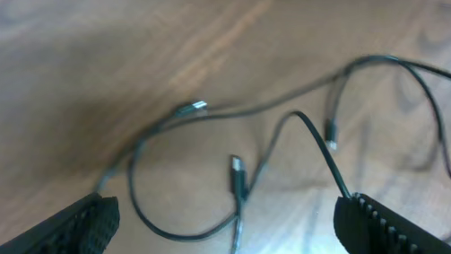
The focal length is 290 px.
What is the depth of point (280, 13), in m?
0.39
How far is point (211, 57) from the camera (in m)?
0.36
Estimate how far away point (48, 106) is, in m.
0.33
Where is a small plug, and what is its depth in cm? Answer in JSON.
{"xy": [330, 126], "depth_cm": 34.3}
